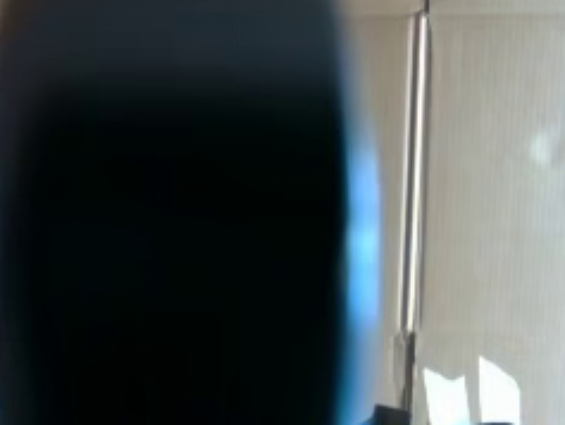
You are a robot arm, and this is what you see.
Query: Find the depth of point [530, 397]. Report lengths in centimeters. Just the number.
Result: 105.5
Query: What is the direct line distance between point [530, 397] and point [392, 185]? Report lengths in centimeters. Just the number.
Result: 34.2
Query: Estimate how far point [470, 137] lies from point [456, 1] in the physical scene. Report lengths in centimeters. Just the number.
Result: 16.2
